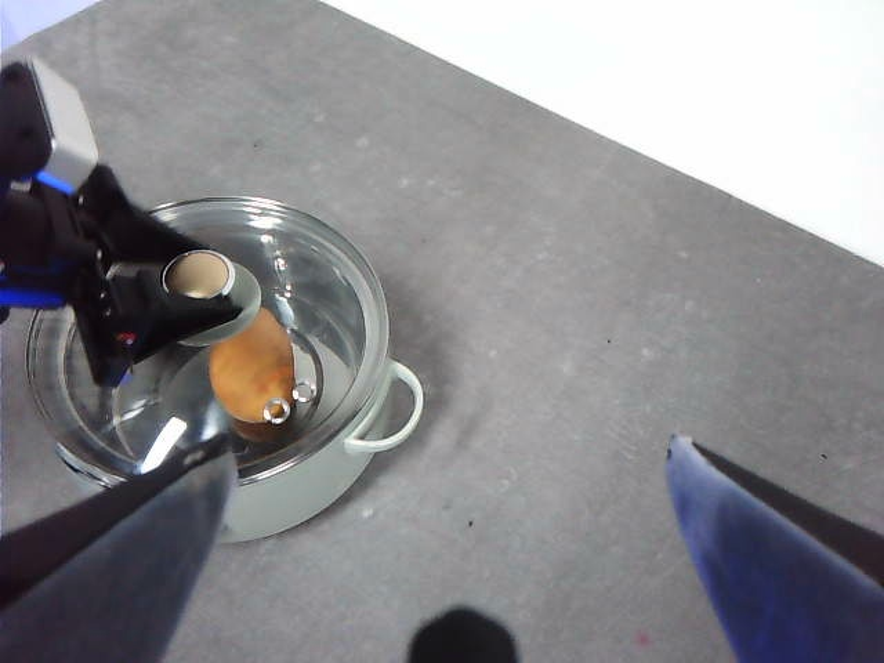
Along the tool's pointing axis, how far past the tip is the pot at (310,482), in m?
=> around 0.249 m
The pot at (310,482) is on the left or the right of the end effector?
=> left
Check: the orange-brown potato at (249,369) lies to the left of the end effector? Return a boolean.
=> true
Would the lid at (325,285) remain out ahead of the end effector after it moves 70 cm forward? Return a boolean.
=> false
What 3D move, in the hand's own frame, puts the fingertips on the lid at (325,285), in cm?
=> 10.2 cm left, 7.6 cm down and 36.7 cm forward
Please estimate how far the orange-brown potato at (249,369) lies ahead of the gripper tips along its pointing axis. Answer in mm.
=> around 298 mm
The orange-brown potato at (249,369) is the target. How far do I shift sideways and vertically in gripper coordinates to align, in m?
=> 0.148 m left and 0.119 m down
